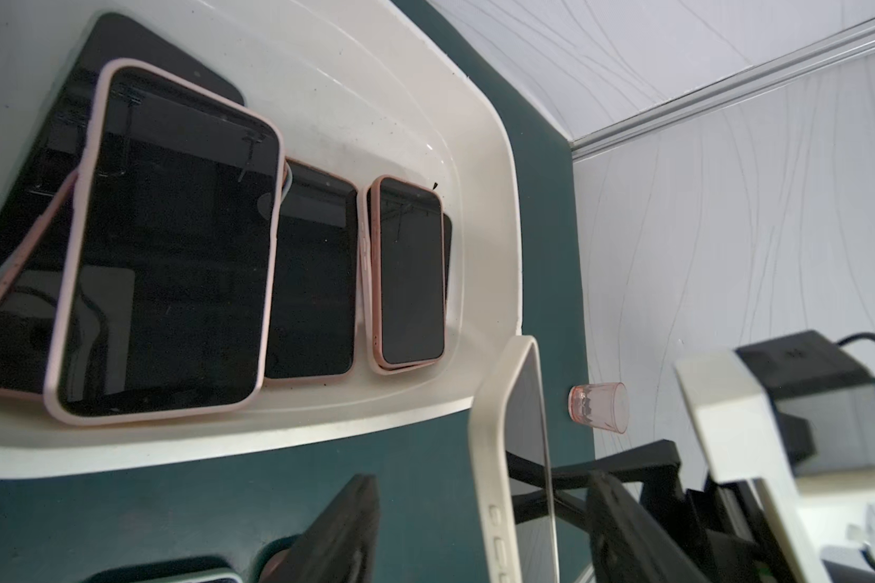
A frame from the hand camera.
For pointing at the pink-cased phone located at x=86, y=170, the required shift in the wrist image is up.
